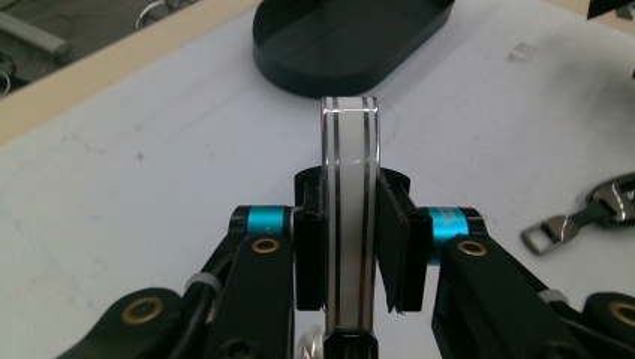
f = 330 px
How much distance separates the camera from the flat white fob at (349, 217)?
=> 3.5 inches
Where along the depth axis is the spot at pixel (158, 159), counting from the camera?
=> 10.6 inches
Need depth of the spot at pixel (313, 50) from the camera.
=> 14.2 inches
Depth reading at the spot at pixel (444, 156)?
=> 11.4 inches
